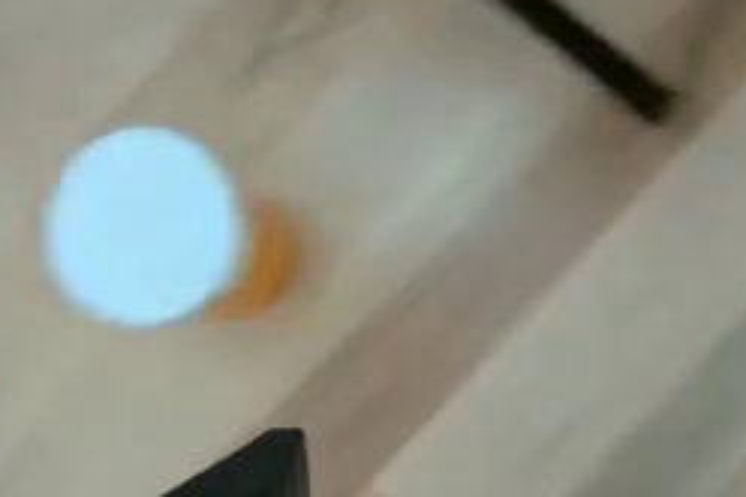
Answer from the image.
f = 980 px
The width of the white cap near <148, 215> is 4.8 centimeters.
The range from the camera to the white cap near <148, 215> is 22.5 centimeters.
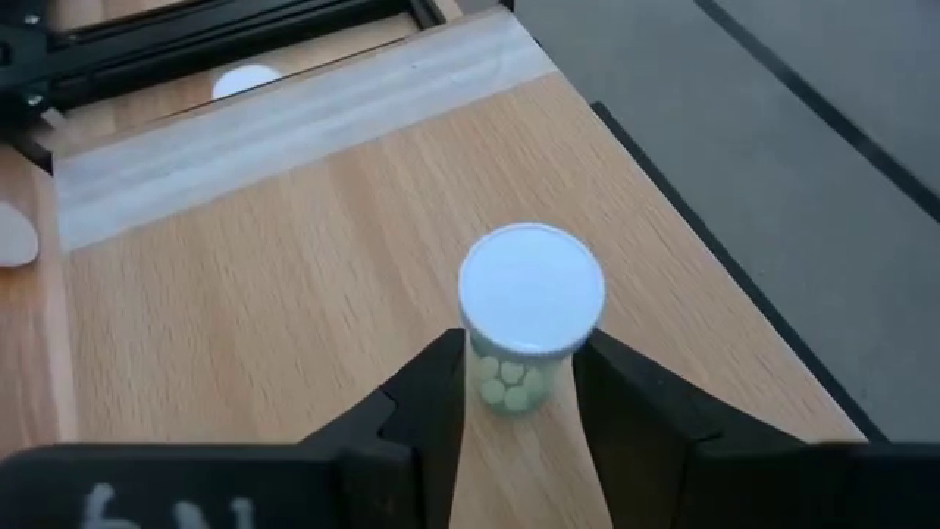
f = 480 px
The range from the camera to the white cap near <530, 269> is 8.7 centimeters.
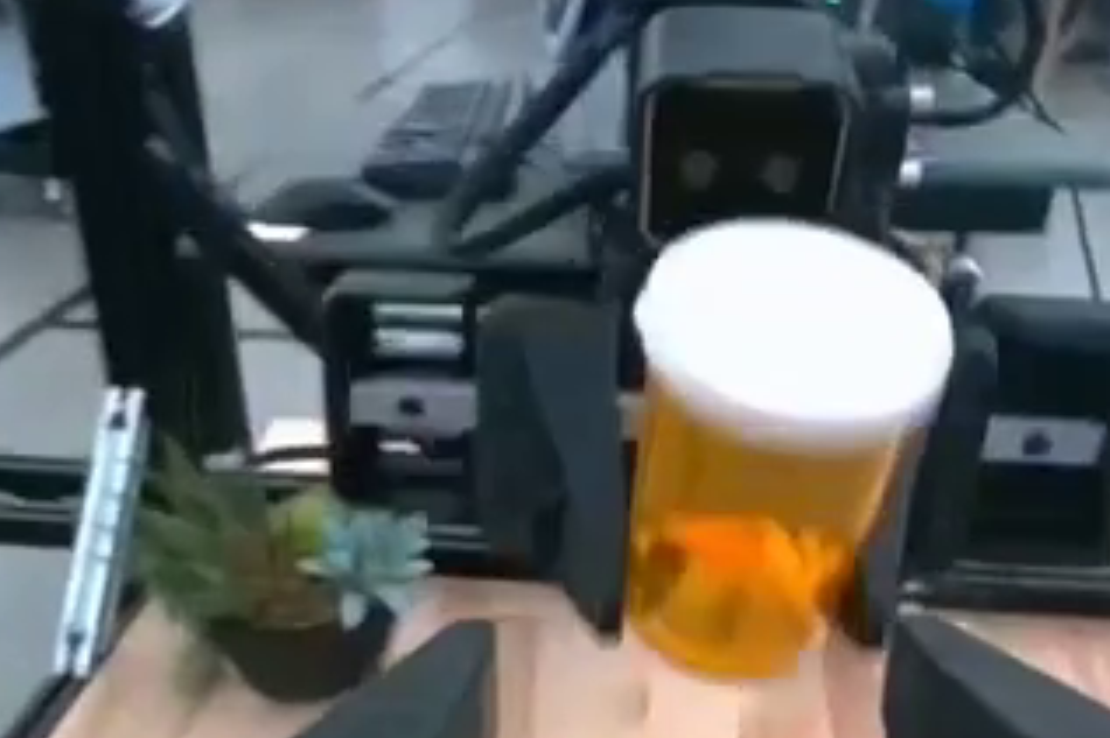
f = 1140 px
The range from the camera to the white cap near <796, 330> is 16.5 centimeters.
